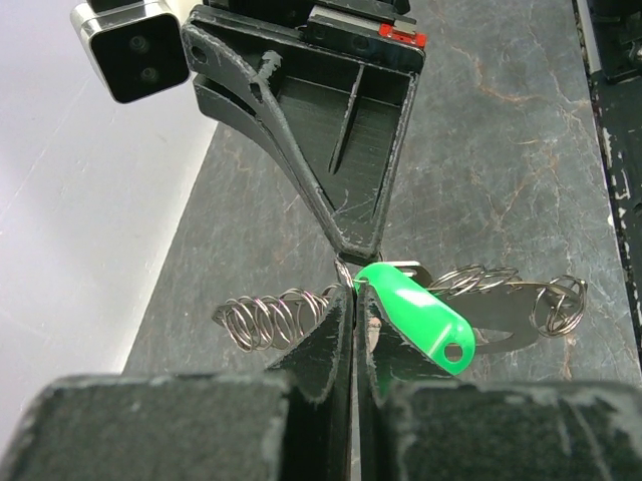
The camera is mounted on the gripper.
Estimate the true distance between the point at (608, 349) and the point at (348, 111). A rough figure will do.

Roughly 11 inches.

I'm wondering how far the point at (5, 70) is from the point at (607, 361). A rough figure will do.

Roughly 34 inches.

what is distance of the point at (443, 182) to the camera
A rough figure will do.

Roughly 19 inches.

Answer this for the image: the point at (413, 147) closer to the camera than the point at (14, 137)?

Yes.

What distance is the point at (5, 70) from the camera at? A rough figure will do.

Roughly 28 inches.

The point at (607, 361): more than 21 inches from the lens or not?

No.

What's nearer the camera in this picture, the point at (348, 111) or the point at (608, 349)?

The point at (348, 111).

